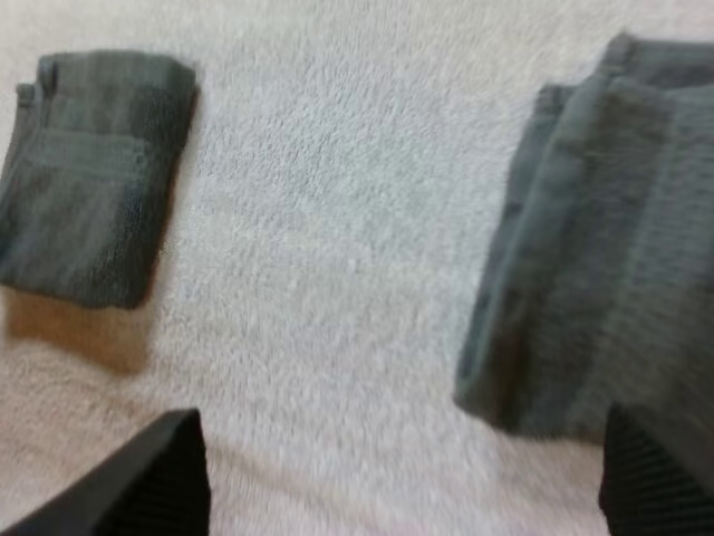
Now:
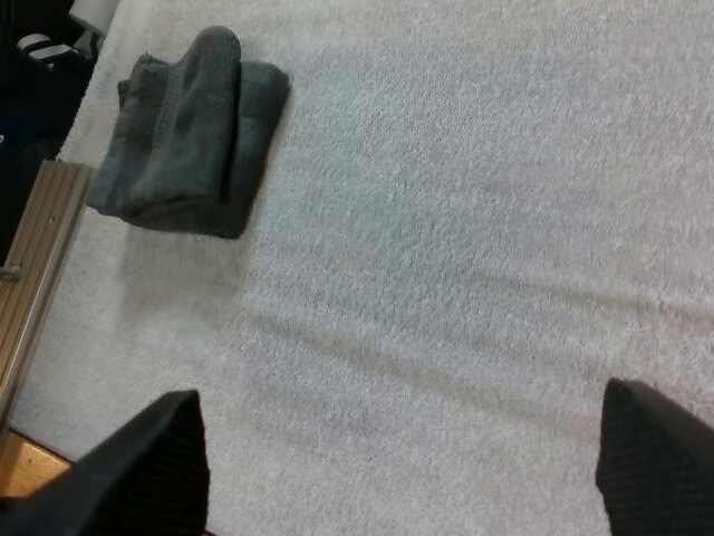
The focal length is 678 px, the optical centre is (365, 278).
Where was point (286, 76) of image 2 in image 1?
[190, 72]
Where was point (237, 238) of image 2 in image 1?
[140, 308]
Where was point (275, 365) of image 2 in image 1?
hidden
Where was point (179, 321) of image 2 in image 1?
[71, 419]
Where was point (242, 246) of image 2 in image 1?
[149, 319]
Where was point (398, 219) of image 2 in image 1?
[367, 302]
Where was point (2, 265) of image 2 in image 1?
out of view
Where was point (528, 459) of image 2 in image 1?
out of view
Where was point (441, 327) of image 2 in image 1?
[440, 479]
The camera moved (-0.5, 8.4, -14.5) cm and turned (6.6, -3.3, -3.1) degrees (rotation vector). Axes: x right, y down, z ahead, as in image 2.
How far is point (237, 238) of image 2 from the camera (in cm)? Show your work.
In image 1: (140, 308)
Lens distortion: small
Corrected for the turn = (140, 308) rotated by (-6.6, 3.3, 3.1) degrees = (177, 375)
Disparity in y = 375 - 238 = 137 px
Pixels from centre = 375 - 278 = 97 px
Depth = (focal length * move down - pixels from centre * move ahead) / disparity = (678 * 8.4 - 97 * (-14.5)) / 137 = (5695.2 - (-1406.5)) / 137 = 7101.7 / 137 = 51.8 cm
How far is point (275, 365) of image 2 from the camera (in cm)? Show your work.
In image 1: hidden, so can't triangulate
Depth ~ 47.2 cm
